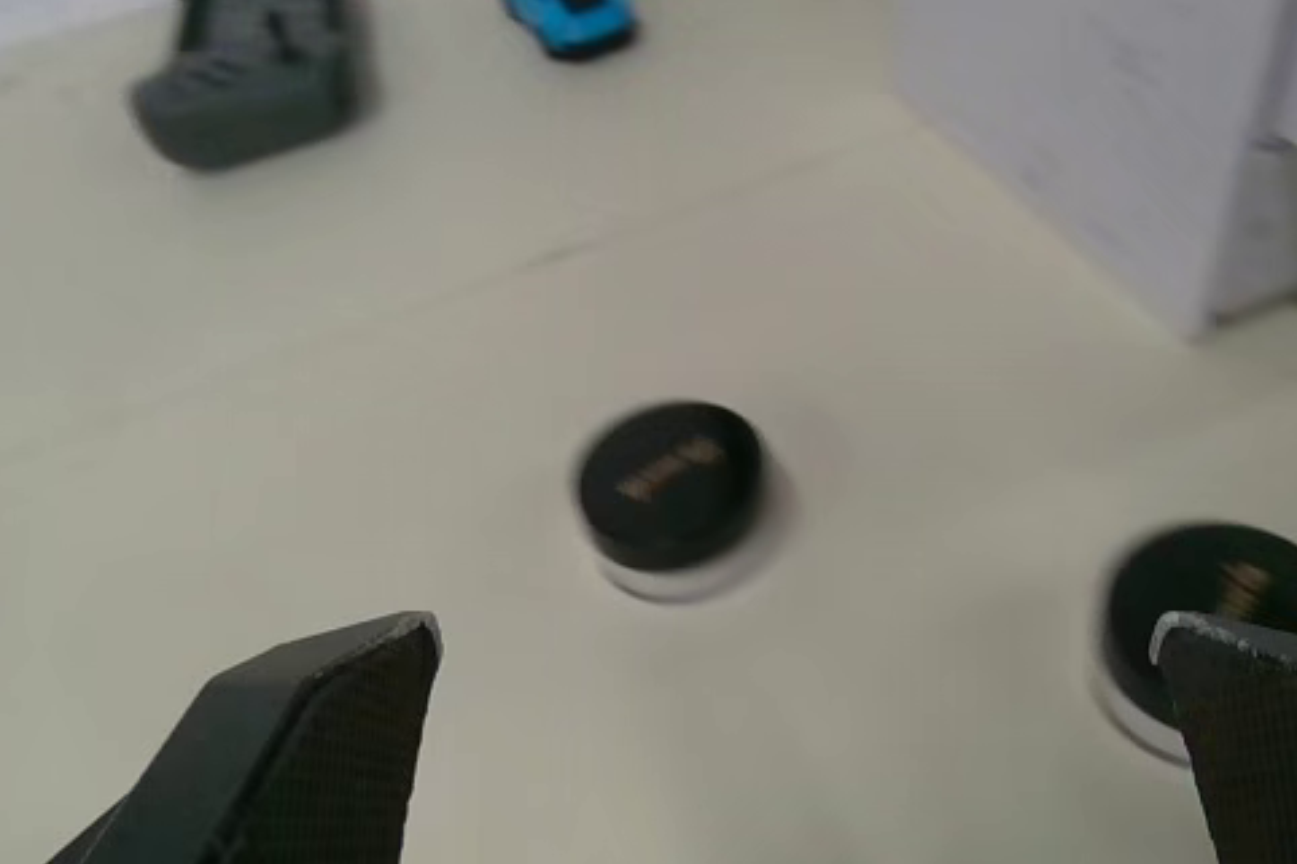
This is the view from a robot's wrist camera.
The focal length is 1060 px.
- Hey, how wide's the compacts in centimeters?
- 5.1 cm
